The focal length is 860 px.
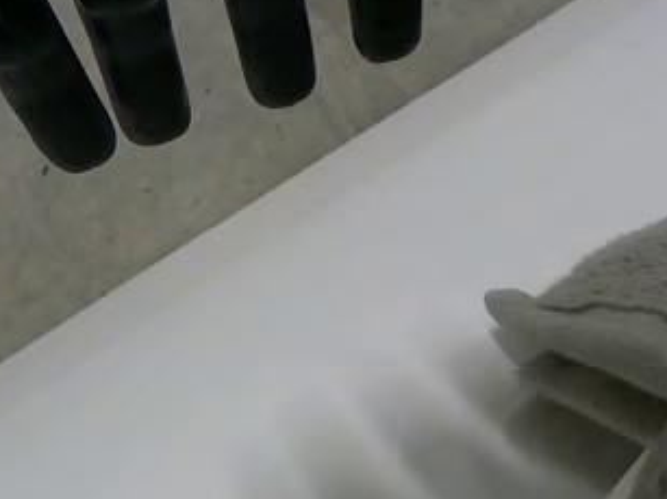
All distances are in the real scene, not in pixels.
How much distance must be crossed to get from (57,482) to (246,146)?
14.18 inches

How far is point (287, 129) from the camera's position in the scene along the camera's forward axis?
676mm

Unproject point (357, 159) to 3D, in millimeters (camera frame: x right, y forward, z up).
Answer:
(17, 602, 61)

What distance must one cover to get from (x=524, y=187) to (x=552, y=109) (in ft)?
0.318

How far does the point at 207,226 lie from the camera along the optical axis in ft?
2.208

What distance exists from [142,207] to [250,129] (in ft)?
0.332

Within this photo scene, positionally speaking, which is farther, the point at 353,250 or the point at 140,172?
the point at 140,172

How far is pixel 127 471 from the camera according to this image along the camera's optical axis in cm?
33.2

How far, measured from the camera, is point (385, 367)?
0.291 metres

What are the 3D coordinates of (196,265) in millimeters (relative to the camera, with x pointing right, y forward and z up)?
(-91, 581, -12)

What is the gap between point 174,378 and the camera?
0.398 meters

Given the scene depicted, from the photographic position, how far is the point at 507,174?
39.8 centimetres

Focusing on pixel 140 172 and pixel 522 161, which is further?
pixel 140 172

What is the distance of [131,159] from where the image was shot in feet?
2.145

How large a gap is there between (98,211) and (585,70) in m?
0.366

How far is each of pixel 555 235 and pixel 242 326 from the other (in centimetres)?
16.6

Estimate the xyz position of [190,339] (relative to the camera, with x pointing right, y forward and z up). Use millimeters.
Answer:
(-72, 437, -46)

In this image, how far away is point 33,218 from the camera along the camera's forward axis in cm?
64.5

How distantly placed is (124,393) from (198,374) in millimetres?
55

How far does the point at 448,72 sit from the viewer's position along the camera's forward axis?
69.4cm

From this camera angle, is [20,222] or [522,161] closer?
[522,161]
